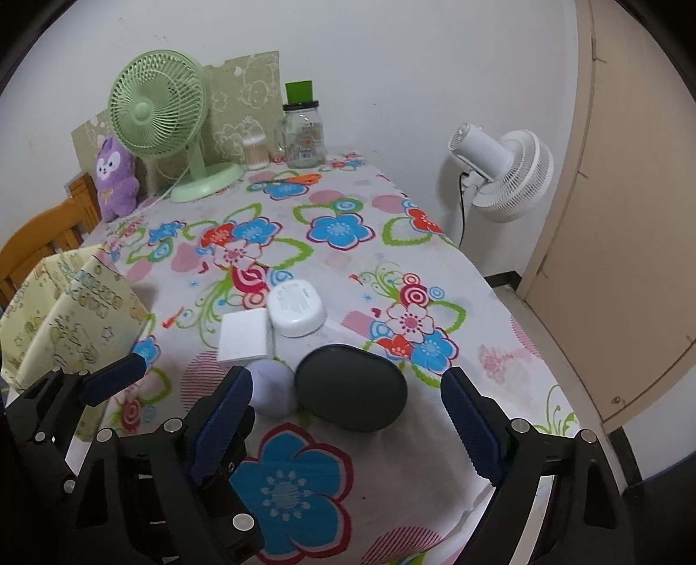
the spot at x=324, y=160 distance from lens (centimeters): 52.1
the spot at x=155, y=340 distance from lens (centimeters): 20.9
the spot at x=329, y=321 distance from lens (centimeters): 22.2
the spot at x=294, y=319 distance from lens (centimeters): 20.1
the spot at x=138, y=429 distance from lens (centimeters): 14.7
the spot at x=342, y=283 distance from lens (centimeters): 25.3
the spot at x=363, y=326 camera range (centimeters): 21.6
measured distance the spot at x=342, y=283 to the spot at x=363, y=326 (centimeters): 5.5
